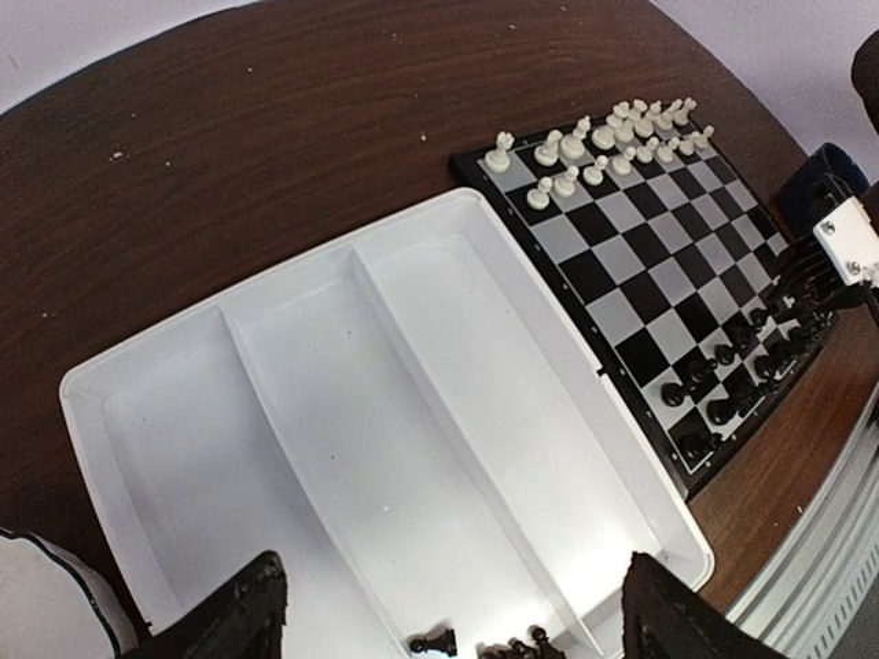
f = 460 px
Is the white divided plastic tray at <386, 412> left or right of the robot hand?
left

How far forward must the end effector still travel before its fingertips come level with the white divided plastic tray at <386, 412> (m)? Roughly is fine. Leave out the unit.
0.15

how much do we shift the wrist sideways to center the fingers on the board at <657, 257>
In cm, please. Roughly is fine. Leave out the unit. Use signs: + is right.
15

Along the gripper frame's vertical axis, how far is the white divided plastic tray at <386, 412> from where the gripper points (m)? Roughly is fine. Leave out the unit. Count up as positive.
-0.05

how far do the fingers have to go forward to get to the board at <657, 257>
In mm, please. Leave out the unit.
247

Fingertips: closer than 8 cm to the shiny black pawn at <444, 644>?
no

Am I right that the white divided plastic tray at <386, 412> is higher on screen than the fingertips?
yes

